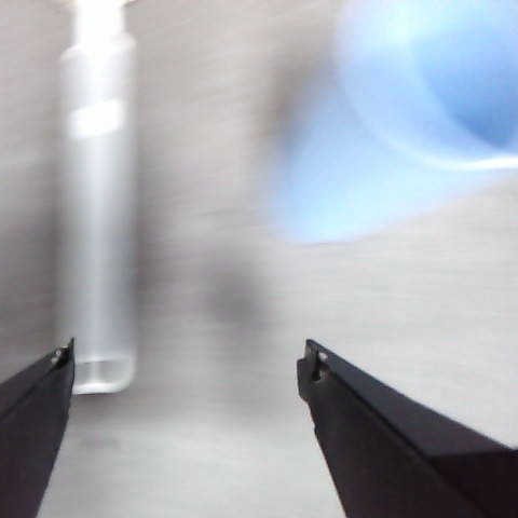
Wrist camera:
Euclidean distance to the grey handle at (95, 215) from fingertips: 5.0 inches
